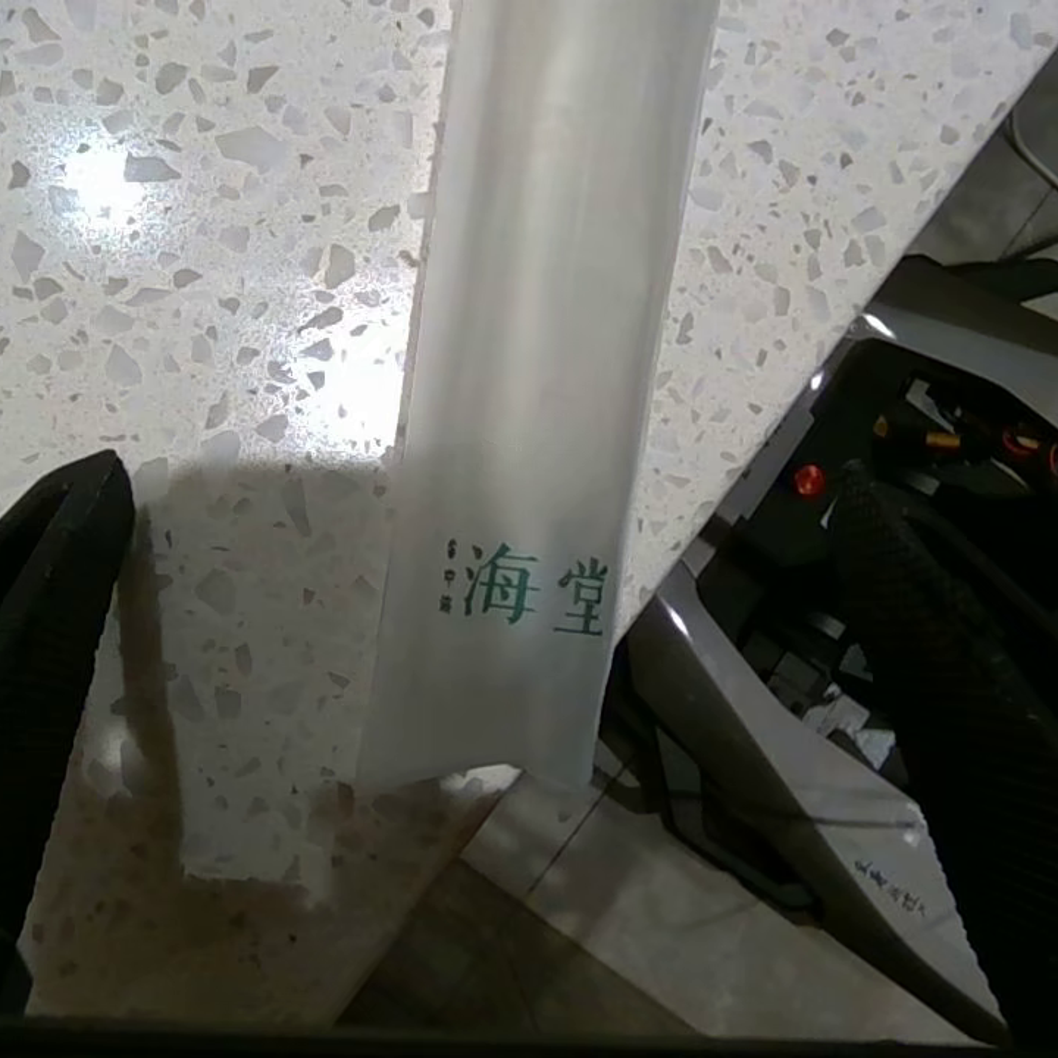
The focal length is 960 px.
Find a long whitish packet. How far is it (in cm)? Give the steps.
Location: (550, 369)
Endpoints: (408, 372), (646, 410)
Size in pixels = √((646 − 408)² + (410 − 372)²) = 241 px
True size ≈ 3.0 cm
Depth = focal length × true size / size in pixels = 960 × 3.0 / 241 = 12.0 cm
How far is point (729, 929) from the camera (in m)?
1.010
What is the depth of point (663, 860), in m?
1.011
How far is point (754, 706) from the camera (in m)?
0.766
